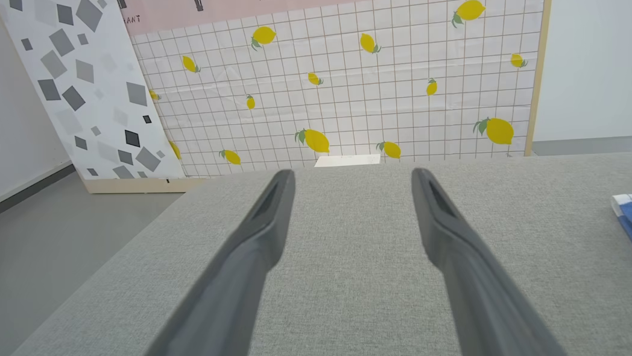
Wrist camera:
**Question:** distance from camera to point (x=324, y=192)?
(A) 201 millimeters (B) 414 millimeters (C) 97 millimeters
**Answer:** (B) 414 millimeters

**Question:** distance from camera to point (x=556, y=23)?
(A) 3665 millimeters (B) 2189 millimeters (C) 1308 millimeters (D) 781 millimeters
**Answer:** (D) 781 millimeters

**Question:** distance from camera to point (x=257, y=228)?
(A) 82 millimeters (B) 129 millimeters
**Answer:** (A) 82 millimeters

**Question:** distance from camera to point (x=259, y=64)?
(A) 1937 millimeters (B) 4091 millimeters (C) 917 millimeters (D) 8639 millimeters
**Answer:** (C) 917 millimeters

**Question:** distance from camera to point (x=555, y=107)?
(A) 907 millimeters (B) 5087 millimeters (C) 2863 millimeters (D) 1611 millimeters
**Answer:** (A) 907 millimeters

**Question:** distance from camera to point (x=473, y=50)?
(A) 757 millimeters (B) 4628 millimeters (C) 2531 millimeters (D) 1384 millimeters
**Answer:** (A) 757 millimeters

